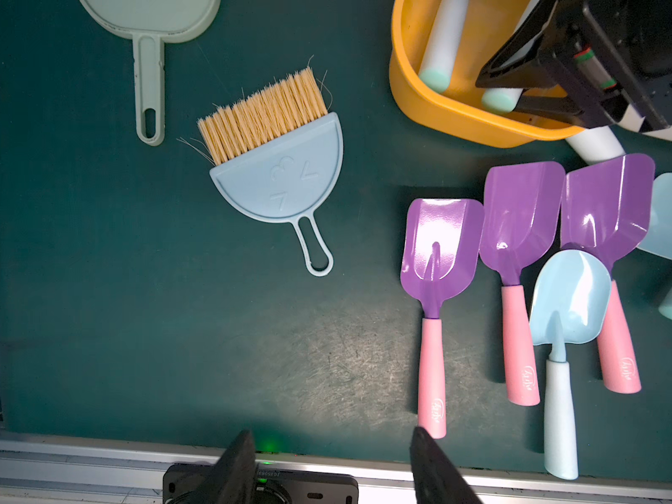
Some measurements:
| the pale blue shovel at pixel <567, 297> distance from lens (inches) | 10.4 |
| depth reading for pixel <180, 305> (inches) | 10.5 |
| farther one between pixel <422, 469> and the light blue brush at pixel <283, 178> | light blue brush at pixel <283, 178> |
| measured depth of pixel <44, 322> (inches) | 10.5 |
